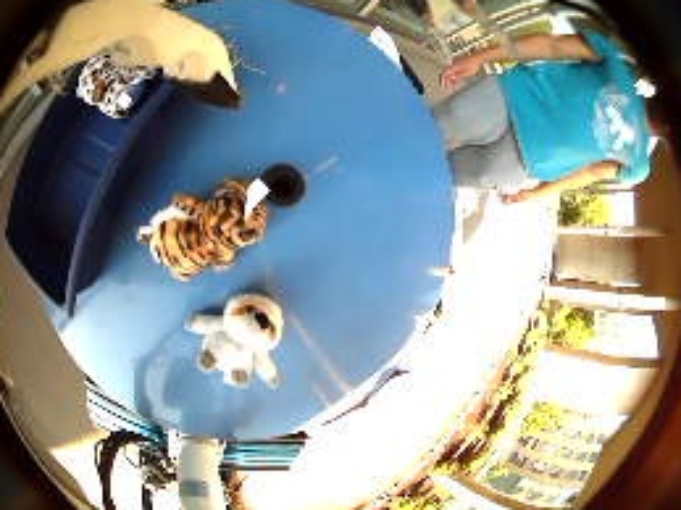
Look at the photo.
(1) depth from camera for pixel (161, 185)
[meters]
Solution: 0.212
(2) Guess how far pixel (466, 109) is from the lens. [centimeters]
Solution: 47.4
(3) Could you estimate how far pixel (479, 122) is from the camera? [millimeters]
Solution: 473
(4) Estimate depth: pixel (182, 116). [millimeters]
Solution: 209
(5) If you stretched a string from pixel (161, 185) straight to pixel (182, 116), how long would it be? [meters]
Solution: 0.119
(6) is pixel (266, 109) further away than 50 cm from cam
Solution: no
